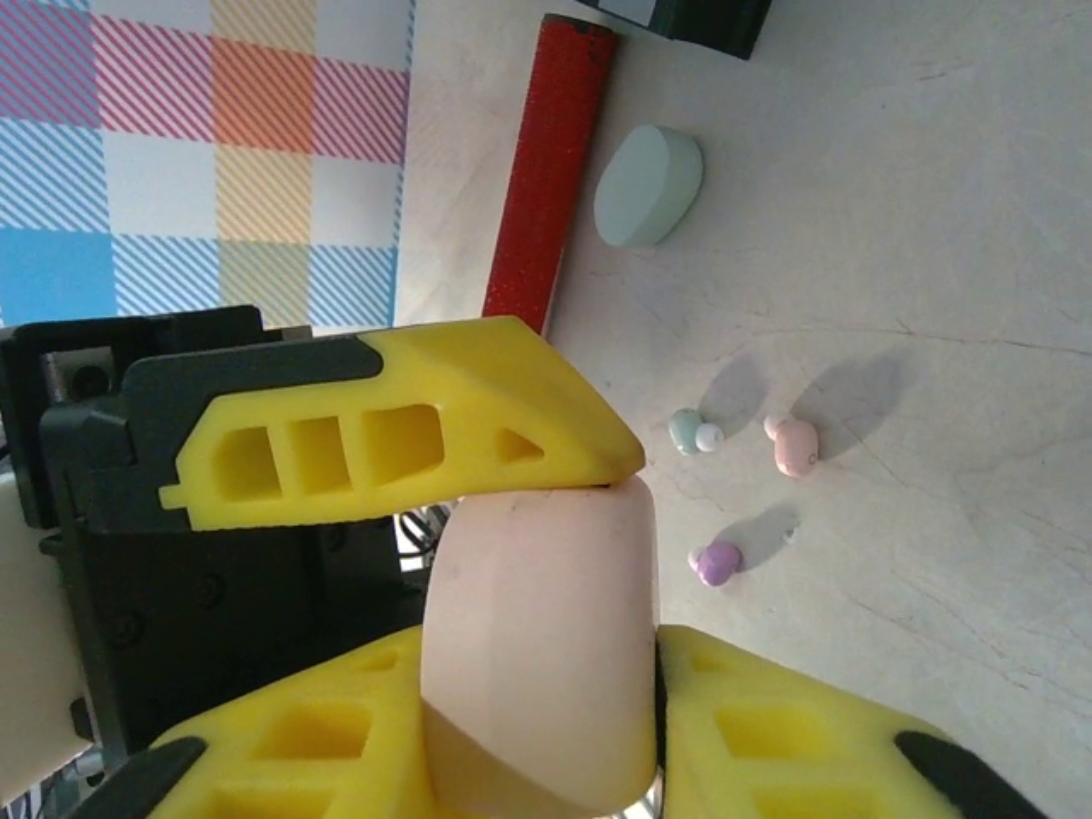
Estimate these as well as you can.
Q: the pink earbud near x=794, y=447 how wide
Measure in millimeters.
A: 17 mm
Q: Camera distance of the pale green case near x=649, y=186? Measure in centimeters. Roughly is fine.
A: 30 cm
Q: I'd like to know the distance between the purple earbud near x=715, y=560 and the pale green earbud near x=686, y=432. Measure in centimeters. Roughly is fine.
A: 6 cm
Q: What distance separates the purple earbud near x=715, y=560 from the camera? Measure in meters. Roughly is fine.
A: 0.29 m
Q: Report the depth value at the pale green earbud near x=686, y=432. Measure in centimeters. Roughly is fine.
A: 30 cm
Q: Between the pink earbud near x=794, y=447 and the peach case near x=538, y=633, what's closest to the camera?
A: the peach case
